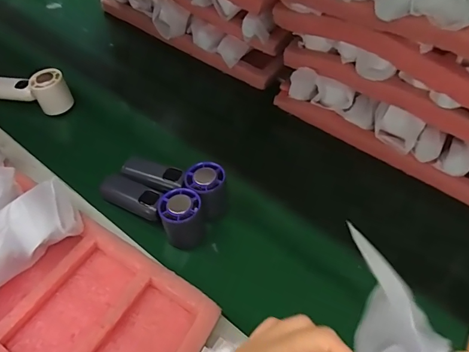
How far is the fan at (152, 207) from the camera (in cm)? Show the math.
Edge pixels: (107, 176), (201, 242)
Real size: about 15.2 cm
Size in pixels = sqrt((201 - 107)^2 + (242 - 176)^2) = 115 px
Focal length: about 390 px
Depth = focal length * real size / size in pixels = 390 * 15.2 / 115 = 51.5 cm
